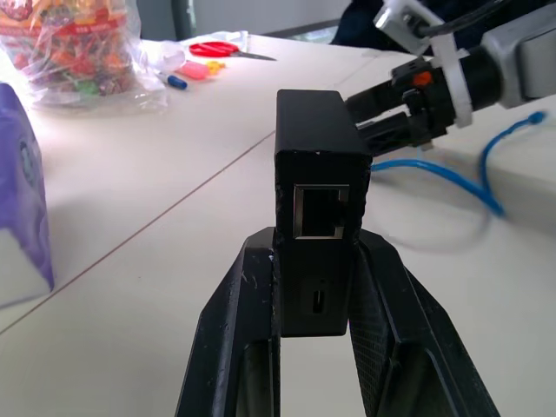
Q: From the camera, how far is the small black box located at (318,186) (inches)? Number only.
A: 2.9
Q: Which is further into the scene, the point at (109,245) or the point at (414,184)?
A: point at (414,184)
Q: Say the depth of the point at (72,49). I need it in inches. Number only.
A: 12.8
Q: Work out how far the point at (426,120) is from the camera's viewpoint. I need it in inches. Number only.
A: 9.5
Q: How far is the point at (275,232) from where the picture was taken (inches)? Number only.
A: 3.3
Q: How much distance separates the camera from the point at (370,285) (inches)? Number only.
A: 2.8
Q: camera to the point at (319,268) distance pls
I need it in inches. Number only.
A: 3.3
